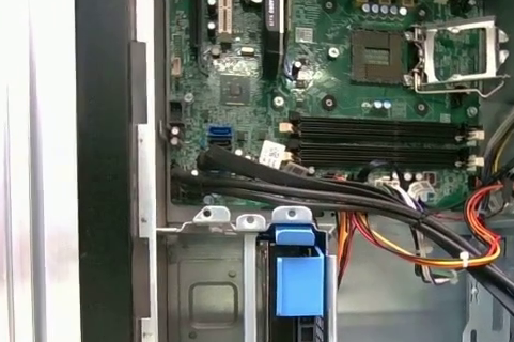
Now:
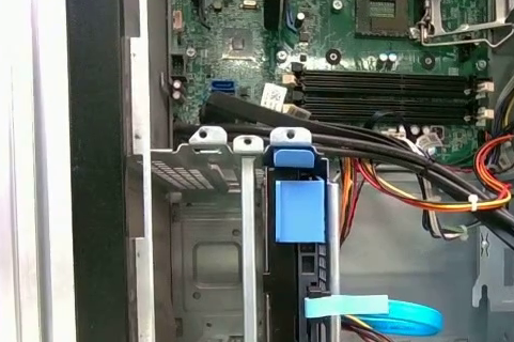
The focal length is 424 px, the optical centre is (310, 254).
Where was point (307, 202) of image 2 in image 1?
[307, 279]
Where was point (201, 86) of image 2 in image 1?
[198, 130]
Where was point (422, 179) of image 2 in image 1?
[415, 230]
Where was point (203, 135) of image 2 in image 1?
[207, 214]
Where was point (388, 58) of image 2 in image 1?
[382, 104]
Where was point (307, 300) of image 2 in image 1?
out of view
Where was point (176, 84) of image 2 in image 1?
[175, 131]
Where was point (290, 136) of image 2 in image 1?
[291, 214]
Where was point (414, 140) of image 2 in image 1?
[407, 187]
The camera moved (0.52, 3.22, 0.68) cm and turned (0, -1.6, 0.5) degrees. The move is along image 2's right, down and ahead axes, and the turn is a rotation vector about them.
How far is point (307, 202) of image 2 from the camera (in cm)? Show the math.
Same point in image 1: (307, 279)
Lens distortion: small
Without the rotation = (307, 279) rotated by (0, 1.6, -0.5) degrees = (319, 279)
Disparity in y = 279 - 202 = 77 px
Pixels from centre = 279 - 254 = 25 px
Depth = (focal length · move down - pixels from centre · move ahead) / disparity = (424 · 3.22 - 25 · 0.68) / 77 = (1365.28 - 17) / 77 = 1348.28 / 77 = 17.5 cm
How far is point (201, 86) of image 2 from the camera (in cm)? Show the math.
Same point in image 1: (198, 130)
Lens distortion: small
Without the rotation = (198, 130) rotated by (0, 1.6, -0.5) degrees = (210, 132)
Disparity in y = 132 - 86 = 46 px
Pixels from centre = 132 - 254 = -122 px
Depth = (focal length · move down - pixels from centre · move ahead) / disparity = (424 · 3.22 - (-122) · 0.68) / 46 = (1365.28 - (-82.96)) / 46 = 1448.24 / 46 = 31.5 cm
